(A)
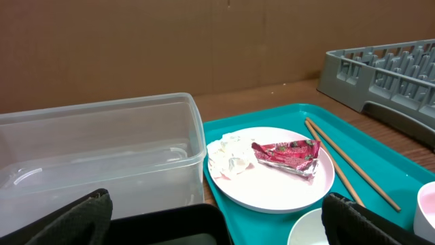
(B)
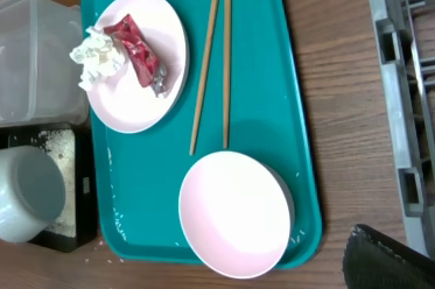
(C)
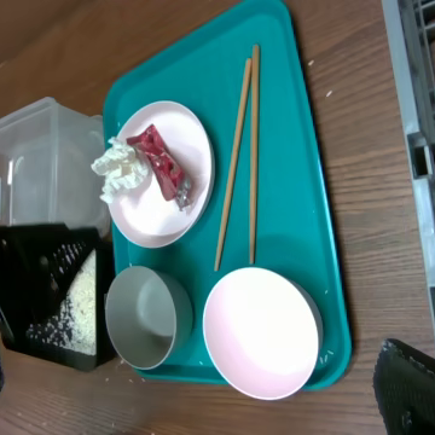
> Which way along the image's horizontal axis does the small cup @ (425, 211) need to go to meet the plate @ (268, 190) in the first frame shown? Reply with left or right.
left
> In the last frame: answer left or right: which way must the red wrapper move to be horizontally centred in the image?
right
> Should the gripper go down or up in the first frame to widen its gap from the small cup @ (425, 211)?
up
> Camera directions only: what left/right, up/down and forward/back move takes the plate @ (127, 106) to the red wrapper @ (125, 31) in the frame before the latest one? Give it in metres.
left: 0.002m, then up: 0.100m, then back: 0.008m
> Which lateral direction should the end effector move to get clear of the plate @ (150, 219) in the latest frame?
right
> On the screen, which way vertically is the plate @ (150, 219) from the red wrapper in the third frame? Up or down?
down
